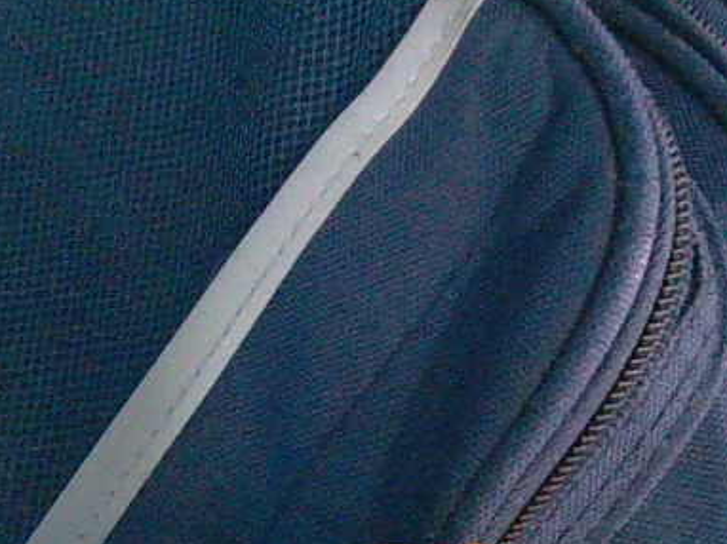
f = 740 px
Work out how much farther the spot at x=122, y=156 lies from the camera than the spot at x=396, y=525 does. Give it in inches. Format: JSON
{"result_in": 1.1}

Need depth of the zipper @ x=648, y=345 from the camera. Give it in inches. Format: JSON
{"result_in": 4.4}

Estimate how far from the lens the spot at x=627, y=166 is. Give it in inches. Format: JSON
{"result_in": 4.7}

What's the range from the camera to the spot at x=646, y=430? Give it in inches. Format: JSON
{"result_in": 4.6}

please estimate depth for the spot at x=533, y=105
Give it in inches. Format: JSON
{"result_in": 5.1}

The spot at x=627, y=166 is how far from the spot at x=122, y=156? Give it in inches. Format: JSON
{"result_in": 3.4}

distance from camera to the spot at x=701, y=297? Give it in inches. Format: JSON
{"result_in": 4.8}

What depth does the camera see the spot at x=122, y=118 at? Give it in inches. Format: JSON
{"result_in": 5.5}

